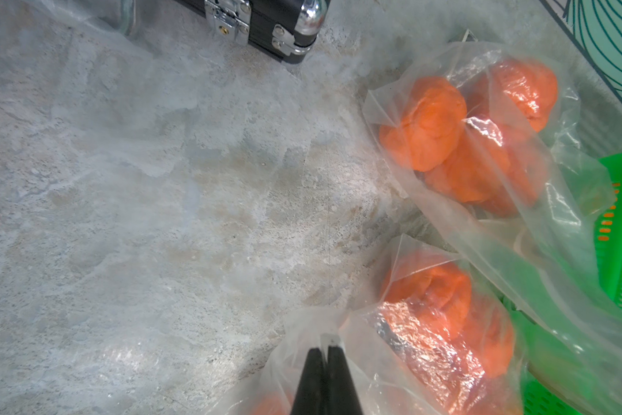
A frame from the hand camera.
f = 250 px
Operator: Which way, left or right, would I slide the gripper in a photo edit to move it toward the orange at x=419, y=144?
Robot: right
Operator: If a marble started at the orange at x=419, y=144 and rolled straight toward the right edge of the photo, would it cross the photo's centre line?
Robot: no
